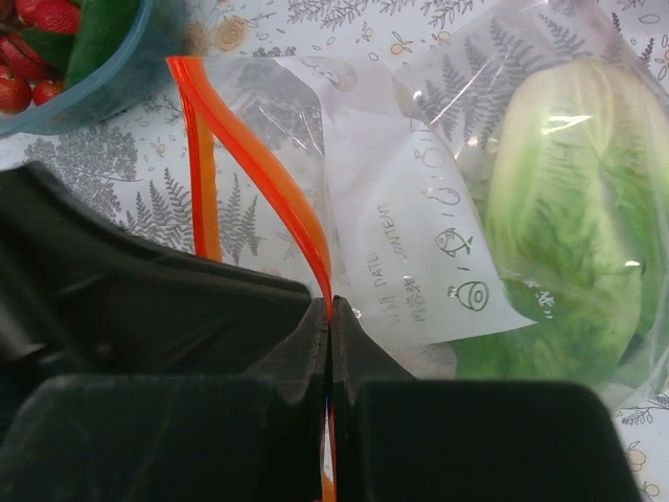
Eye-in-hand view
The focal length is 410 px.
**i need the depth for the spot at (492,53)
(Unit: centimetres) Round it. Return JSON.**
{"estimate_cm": 28}

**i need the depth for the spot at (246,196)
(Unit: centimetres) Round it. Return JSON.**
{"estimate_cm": 34}

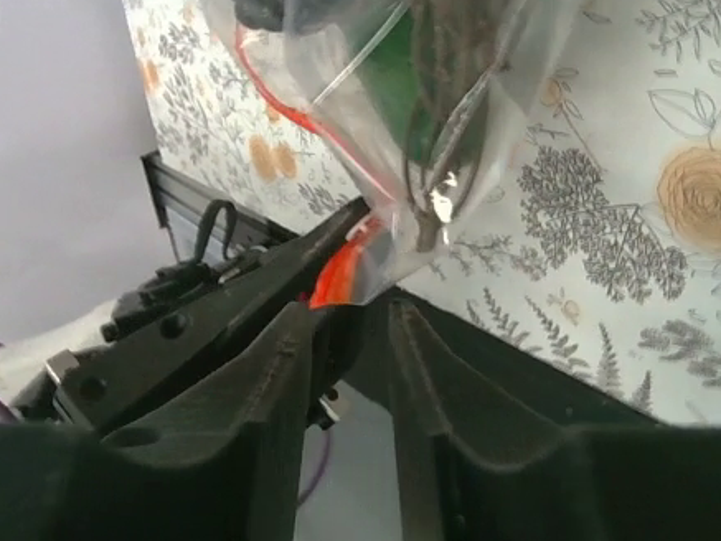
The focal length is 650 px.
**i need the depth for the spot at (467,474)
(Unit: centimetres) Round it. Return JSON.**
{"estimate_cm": 6}

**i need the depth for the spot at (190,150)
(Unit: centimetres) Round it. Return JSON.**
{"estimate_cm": 65}

